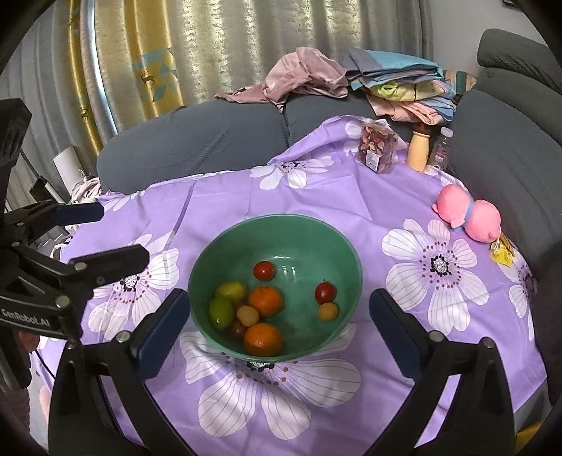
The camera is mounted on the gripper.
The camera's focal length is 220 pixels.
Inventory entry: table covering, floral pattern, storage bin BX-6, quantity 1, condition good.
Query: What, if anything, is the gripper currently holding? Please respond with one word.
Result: Nothing
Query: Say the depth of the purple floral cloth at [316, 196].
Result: 45.4 cm
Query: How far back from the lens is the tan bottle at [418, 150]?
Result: 51.9 cm
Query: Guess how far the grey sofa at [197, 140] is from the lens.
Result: 59.7 cm
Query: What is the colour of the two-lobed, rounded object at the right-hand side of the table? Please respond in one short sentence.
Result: The object is pink.
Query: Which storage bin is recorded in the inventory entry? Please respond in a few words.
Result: Storage bin BX-6
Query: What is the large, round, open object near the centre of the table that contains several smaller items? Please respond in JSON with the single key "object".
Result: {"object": "bowl"}
